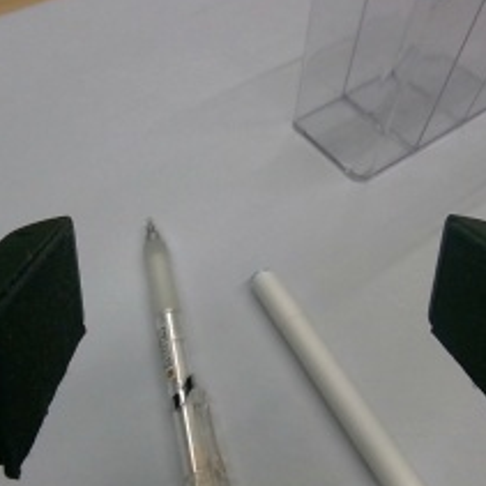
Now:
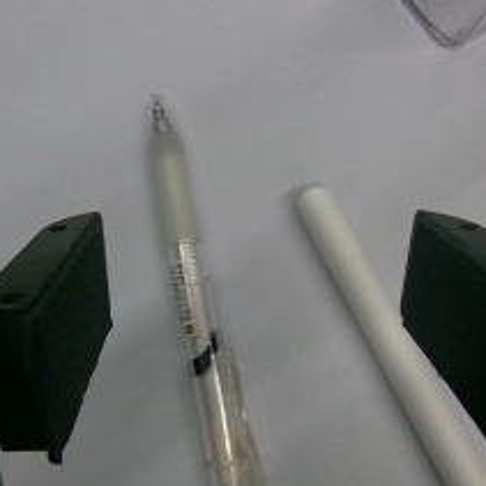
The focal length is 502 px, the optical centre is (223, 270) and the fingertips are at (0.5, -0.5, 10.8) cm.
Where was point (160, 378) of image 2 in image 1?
[146, 419]
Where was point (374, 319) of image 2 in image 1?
[320, 367]
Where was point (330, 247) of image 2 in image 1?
[278, 313]
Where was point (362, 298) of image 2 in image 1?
[308, 350]
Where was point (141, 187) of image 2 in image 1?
[138, 280]
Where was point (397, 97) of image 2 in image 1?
[324, 215]
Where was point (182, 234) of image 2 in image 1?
[166, 305]
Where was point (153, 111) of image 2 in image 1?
[146, 228]
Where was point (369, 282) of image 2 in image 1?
[312, 337]
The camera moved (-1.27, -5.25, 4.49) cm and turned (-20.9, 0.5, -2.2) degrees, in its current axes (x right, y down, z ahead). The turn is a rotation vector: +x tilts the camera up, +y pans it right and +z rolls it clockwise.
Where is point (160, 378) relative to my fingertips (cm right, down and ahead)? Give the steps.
In image 1: (146, 419)
Lens distortion: small
Without the rotation = (146, 419) rotated by (20.9, -0.5, 2.2) degrees = (142, 229)
Shift in y = 229 - 378 = -149 px
Pixels from centre = 229 - 270 = -41 px
Depth = (focal length × move down - pixels from centre × move ahead) / shift = (502 × (-5.25) - (-41) × 4.49) / (-149) = (-2635.5 - (-184.09)) / (-149) = -2451.41 / (-149) = 16.5 cm
Right of the camera = (x - centre x) × depth / focal length = (160 - 223) × 16.5 / 502 = -2.1 cm
Down from the camera = (y - centre y) × depth / focal length = (378 - 270) × 16.5 / 502 = 3.5 cm
From the fingertips = (right, down, depth) - fingertips = (-2.1, 3.5, 16.5) - (0.5, -0.5, 10.8) = (-2.6, 4.0, 5.7) cm
Between the fingers? no
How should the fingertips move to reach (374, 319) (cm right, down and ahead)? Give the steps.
In image 1: (320, 367)
Lens distortion: small
Without the rotation = (320, 367) rotated by (20.9, -0.5, 2.2) degrees = (315, 185)
Shift in y = 185 - 319 = -134 px
Pixels from centre = 185 - 270 = -85 px
Depth = (focal length × move down - pixels from centre × move ahead) / shift = (502 × (-5.25) - (-85) × 4.49) / (-134) = (-2635.5 - (-381.65)) / (-134) = -2253.85 / (-134) = 16.8 cm
Right of the camera = (x - centre x) × depth / focal length = (374 - 223) × 16.8 / 502 = 5.1 cm
Down from the camera = (y - centre y) × depth / focal length = (319 - 270) × 16.8 / 502 = 1.6 cm
From the fingertips = (right, down, depth) - fingertips = (5.1, 1.6, 16.8) - (0.5, -0.5, 10.8) = (4.6, 2.1, 6.0) cm
Between the fingers? no
